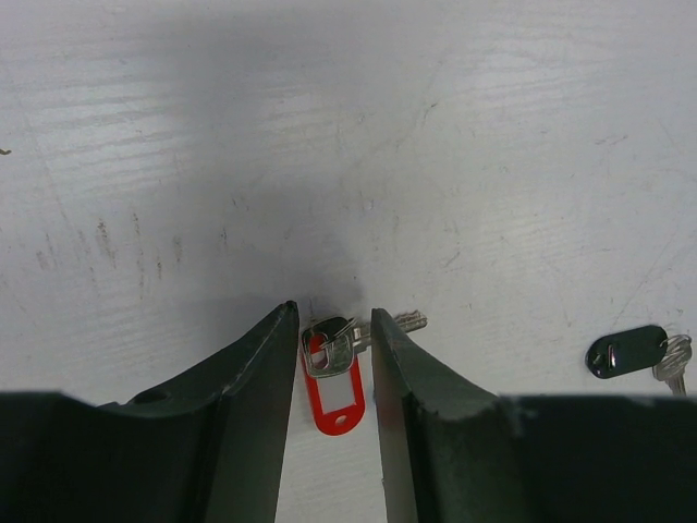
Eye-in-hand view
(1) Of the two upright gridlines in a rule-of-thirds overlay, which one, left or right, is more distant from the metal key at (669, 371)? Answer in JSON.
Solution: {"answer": "left"}
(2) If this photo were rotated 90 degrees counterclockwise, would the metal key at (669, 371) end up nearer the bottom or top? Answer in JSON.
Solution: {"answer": "top"}
